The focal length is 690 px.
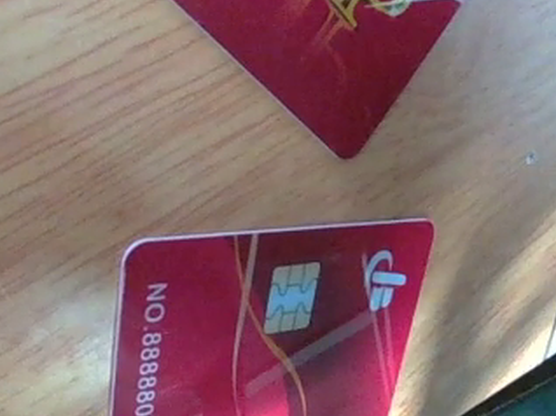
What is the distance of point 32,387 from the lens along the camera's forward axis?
8.1 centimetres

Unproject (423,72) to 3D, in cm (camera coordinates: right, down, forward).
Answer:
(2.1, -1.9, 10.0)

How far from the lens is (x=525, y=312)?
0.14 metres

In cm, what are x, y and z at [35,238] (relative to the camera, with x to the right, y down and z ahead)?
(-2.7, 0.3, 7.5)

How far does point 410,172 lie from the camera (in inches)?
4.19

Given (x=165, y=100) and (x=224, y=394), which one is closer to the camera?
(x=165, y=100)

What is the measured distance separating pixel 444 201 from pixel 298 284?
0.03 m

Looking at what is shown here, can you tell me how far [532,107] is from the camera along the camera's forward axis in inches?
4.64

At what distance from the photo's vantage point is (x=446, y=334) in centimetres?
12.8

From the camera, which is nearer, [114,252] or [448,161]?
[114,252]

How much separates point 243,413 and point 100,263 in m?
0.04

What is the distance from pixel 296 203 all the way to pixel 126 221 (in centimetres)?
2.5

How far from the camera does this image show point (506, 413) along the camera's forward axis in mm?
118

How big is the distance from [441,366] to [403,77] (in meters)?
0.06

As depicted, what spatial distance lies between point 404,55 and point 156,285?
0.05 metres

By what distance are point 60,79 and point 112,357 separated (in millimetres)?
36

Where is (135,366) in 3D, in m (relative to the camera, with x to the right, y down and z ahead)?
(-0.019, 0.021, 0.089)

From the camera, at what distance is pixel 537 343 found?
0.485 feet

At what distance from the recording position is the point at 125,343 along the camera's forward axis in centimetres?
8.6

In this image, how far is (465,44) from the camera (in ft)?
0.34

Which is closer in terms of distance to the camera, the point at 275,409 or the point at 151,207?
the point at 151,207
